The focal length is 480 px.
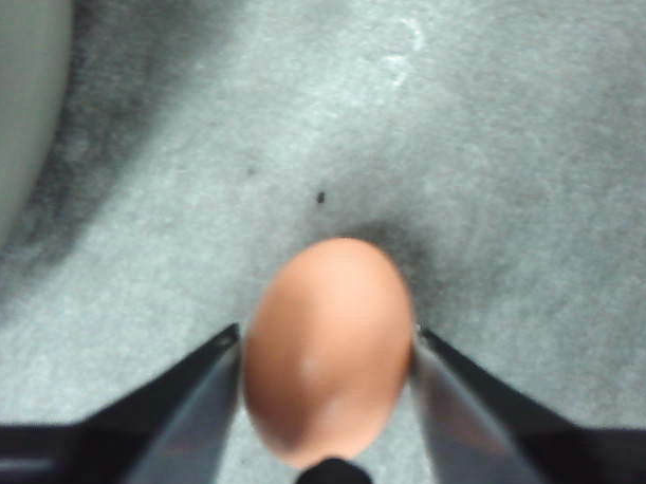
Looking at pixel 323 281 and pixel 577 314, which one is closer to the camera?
pixel 323 281

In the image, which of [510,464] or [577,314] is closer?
[510,464]

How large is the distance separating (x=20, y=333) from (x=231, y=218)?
8.1 centimetres

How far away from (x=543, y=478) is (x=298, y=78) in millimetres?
129

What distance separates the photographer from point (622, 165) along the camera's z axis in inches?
5.54

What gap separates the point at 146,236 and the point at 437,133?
0.099 meters

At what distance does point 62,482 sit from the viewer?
53 millimetres

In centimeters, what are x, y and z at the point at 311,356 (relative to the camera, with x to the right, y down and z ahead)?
(-0.3, 2.5, 10.5)

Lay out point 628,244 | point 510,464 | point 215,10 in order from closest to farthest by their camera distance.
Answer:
point 510,464 → point 628,244 → point 215,10

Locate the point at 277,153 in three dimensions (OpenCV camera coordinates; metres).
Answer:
(-0.015, -0.028, 0.154)

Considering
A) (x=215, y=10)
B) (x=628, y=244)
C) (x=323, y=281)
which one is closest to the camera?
(x=323, y=281)

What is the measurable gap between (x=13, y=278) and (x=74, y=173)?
41mm

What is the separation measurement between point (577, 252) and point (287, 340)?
9.1cm

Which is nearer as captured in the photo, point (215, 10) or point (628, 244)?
point (628, 244)

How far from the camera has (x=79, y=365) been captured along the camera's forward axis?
157 mm

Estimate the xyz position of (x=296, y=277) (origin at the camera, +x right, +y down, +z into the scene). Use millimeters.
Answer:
(-7, 9, 118)

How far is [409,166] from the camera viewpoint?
14.8 centimetres

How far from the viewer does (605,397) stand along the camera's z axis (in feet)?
0.450

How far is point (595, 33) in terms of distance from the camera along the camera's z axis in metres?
0.144

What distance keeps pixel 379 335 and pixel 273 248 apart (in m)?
0.054

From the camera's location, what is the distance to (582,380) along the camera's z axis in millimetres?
138

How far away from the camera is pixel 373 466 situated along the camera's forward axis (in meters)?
0.144

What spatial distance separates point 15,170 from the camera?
0.413 feet
